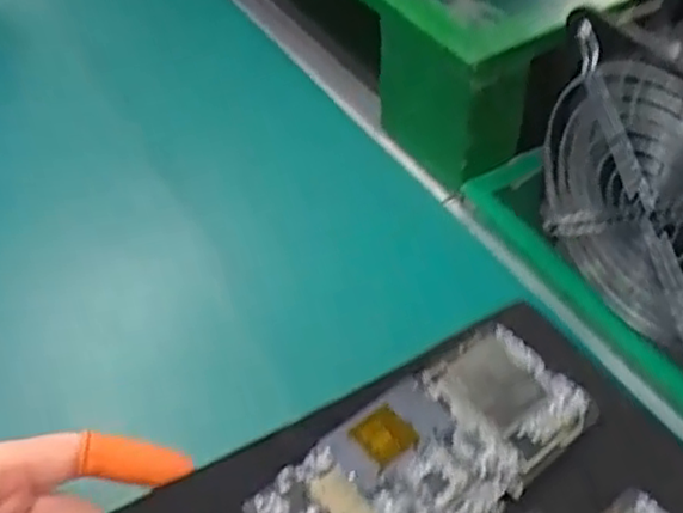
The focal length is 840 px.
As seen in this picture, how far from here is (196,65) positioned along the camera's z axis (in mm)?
821

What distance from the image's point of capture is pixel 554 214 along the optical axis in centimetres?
43.2

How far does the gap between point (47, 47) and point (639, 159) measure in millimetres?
602

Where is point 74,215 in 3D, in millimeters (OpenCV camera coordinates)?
(-300, -46, 988)

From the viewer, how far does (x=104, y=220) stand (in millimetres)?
989

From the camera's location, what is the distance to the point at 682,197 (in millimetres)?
351

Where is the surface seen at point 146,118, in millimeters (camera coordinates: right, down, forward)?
(-194, -138, 866)

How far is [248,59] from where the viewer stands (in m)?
0.81

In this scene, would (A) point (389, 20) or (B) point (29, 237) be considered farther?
(B) point (29, 237)

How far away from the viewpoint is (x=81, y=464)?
34.8cm

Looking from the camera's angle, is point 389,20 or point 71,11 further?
point 71,11

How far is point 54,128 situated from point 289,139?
0.778ft

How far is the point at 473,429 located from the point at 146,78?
564 mm

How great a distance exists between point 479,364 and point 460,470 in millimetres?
63

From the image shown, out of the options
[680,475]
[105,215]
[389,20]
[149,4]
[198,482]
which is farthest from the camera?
[105,215]

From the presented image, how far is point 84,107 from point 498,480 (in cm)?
62.9

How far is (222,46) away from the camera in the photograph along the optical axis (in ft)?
2.65

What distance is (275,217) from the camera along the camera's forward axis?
3.415ft

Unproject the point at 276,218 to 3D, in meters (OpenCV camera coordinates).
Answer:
(-0.078, -0.047, 1.041)

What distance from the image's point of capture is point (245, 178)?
0.98 meters

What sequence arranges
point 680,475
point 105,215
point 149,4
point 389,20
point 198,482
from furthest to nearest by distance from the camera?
point 105,215, point 149,4, point 389,20, point 680,475, point 198,482

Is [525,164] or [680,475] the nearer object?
[680,475]

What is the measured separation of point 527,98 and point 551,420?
0.19 meters
